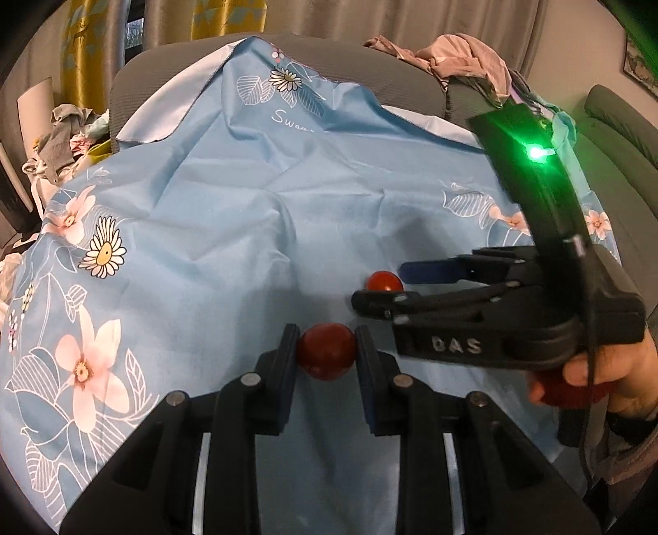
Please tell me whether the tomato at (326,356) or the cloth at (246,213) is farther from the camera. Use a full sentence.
For the tomato at (326,356) versus the cloth at (246,213), the deeper object is the cloth.
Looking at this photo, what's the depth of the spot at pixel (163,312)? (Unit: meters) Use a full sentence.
Looking through the camera, the spot at pixel (163,312) is about 0.147 m away.
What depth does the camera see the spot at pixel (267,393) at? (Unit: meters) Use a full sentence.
Looking through the camera, the spot at pixel (267,393) is about 0.075 m away.
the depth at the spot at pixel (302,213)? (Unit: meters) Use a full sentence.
The spot at pixel (302,213) has a depth from the camera of 0.218 m.
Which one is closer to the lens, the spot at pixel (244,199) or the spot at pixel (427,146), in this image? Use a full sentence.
Looking at the spot at pixel (244,199) and the spot at pixel (427,146), the camera sits closer to the spot at pixel (244,199).
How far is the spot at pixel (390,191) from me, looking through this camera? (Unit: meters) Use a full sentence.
The depth of the spot at pixel (390,191) is 0.243 m.
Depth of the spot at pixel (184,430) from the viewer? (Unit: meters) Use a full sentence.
As far as I can tell, the spot at pixel (184,430) is 0.055 m from the camera.
